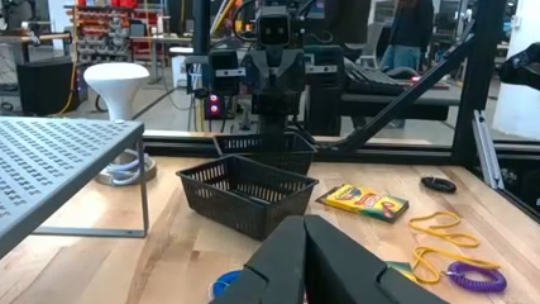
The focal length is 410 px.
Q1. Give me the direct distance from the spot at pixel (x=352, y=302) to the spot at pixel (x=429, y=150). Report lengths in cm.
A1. 80.6

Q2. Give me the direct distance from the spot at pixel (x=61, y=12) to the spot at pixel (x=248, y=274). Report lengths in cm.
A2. 452.3

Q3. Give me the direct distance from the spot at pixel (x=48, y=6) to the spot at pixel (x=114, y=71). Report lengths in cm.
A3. 398.5

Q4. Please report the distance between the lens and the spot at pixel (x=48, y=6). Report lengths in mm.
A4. 3891

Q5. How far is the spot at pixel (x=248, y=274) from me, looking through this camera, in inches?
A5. 2.8

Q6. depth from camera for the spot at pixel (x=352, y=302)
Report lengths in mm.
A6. 66

